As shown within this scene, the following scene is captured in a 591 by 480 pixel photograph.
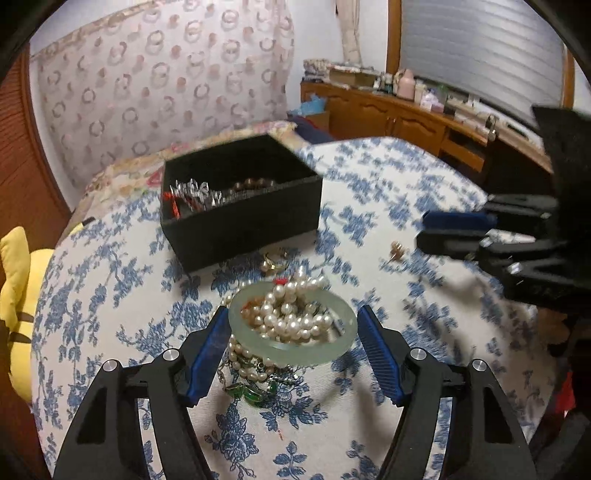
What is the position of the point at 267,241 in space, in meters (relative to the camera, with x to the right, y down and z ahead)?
(-0.024, -0.009, 0.196)

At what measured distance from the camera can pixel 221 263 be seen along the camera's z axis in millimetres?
188

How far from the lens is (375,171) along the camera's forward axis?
0.977 feet

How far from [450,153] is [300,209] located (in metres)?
1.296

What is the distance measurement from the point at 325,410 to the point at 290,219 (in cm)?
14.7

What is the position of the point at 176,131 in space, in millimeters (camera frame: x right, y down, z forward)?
(-1035, -1049, 1588)

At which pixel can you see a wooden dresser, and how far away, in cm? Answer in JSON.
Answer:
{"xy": [398, 118], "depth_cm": 118.0}

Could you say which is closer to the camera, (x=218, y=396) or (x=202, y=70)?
(x=218, y=396)

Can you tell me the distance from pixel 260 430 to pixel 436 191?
0.341 metres

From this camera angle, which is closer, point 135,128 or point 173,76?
point 173,76

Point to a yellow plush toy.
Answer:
(18,295)

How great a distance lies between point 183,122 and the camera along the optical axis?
156.8cm

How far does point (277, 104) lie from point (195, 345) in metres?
2.307

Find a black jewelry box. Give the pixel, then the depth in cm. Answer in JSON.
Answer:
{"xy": [236, 206], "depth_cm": 15.6}

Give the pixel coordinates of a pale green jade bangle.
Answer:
[291, 348]

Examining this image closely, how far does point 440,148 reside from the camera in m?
1.030

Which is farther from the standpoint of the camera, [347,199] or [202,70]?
[202,70]

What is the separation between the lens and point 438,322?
0.146 meters

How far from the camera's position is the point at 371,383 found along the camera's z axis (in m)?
0.121

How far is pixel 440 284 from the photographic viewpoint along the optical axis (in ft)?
0.556

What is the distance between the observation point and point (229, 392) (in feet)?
0.387
